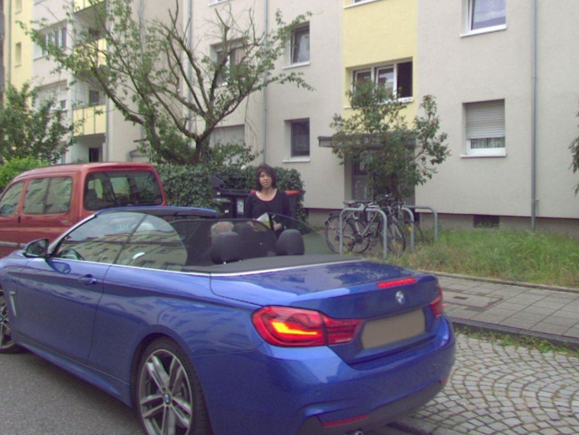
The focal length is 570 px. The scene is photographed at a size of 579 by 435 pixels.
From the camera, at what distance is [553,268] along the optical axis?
24.6ft

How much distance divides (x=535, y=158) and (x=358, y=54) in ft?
17.8

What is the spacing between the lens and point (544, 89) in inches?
465

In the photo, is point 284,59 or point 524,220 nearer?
point 524,220

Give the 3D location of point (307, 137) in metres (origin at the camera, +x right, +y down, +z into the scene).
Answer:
(0.55, -2.33, 16.62)

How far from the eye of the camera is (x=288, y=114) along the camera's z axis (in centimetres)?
1663

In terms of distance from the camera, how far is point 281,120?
55.2ft

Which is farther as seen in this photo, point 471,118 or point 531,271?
point 471,118

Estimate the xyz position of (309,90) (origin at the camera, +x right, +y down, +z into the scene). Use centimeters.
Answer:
(59, -353, 1598)

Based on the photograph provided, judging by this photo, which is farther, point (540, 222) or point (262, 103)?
point (262, 103)

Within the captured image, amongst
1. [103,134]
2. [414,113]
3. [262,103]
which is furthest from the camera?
[103,134]

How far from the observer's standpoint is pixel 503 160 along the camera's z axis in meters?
12.5

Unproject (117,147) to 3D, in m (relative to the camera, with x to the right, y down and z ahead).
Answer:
(-7.17, -2.86, 23.47)

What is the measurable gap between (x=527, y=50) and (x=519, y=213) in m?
3.43

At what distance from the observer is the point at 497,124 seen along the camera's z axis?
12.7 m

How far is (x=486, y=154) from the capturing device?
13.0 m

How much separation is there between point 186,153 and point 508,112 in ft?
28.2

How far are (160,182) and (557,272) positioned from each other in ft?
18.9

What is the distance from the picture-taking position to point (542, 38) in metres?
11.8

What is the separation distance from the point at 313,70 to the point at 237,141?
12.6 feet

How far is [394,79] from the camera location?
1448 centimetres

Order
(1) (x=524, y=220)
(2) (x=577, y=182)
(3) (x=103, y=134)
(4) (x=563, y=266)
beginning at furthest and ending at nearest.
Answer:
(3) (x=103, y=134) → (1) (x=524, y=220) → (2) (x=577, y=182) → (4) (x=563, y=266)

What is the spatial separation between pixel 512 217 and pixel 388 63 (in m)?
4.97
